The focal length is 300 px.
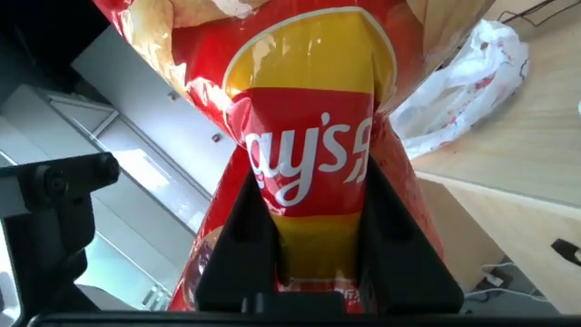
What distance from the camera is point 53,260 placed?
0.184 meters

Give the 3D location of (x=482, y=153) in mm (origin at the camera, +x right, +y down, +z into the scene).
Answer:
(285, -13, 436)

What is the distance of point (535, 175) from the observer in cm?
33.2

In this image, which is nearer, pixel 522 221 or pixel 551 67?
pixel 522 221

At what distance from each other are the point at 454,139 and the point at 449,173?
65 millimetres

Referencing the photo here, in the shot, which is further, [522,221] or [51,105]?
[51,105]

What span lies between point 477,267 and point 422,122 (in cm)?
109.9

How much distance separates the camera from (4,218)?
0.157 m

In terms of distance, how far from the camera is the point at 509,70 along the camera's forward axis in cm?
46.3

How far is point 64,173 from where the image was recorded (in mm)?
175

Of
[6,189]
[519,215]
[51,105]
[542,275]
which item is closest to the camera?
[6,189]

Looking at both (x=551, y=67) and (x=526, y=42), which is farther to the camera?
(x=526, y=42)

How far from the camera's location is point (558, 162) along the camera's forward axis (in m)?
0.322

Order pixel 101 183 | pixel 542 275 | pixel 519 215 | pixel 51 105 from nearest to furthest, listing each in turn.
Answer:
pixel 101 183 → pixel 519 215 → pixel 542 275 → pixel 51 105

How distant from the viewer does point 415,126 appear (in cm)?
66.3

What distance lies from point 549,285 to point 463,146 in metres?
0.259

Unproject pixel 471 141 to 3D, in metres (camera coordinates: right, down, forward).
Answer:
(0.295, -0.035, 0.480)

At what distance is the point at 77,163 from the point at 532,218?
443 mm

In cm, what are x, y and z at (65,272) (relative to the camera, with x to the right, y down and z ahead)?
(-15.0, 7.3, 19.6)

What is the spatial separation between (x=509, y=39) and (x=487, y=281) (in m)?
1.309

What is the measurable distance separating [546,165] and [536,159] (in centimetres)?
2.0

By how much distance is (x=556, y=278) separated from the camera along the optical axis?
429mm

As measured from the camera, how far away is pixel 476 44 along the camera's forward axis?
594 mm
